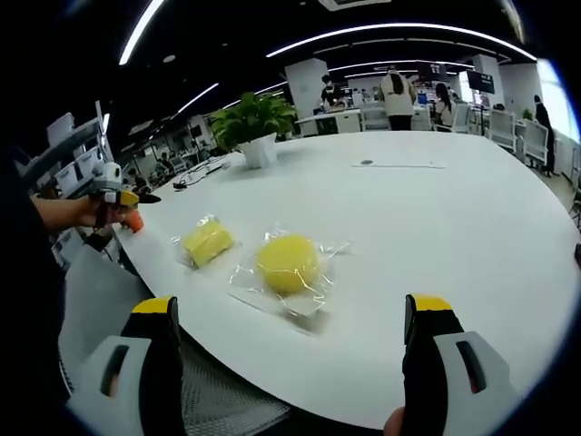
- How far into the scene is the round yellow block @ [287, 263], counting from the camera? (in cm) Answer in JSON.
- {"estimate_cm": 22.6}
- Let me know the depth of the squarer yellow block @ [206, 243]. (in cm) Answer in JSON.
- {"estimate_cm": 33.0}
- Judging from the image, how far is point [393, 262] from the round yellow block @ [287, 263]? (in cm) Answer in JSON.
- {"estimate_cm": 14.1}
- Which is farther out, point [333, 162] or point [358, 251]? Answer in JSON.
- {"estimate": "point [333, 162]"}
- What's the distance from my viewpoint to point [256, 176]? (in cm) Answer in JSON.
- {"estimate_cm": 71.1}
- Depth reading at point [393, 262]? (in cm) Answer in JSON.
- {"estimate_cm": 22.3}
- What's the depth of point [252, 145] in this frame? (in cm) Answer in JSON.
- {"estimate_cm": 72.9}
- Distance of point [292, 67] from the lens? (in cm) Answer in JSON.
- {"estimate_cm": 431.4}
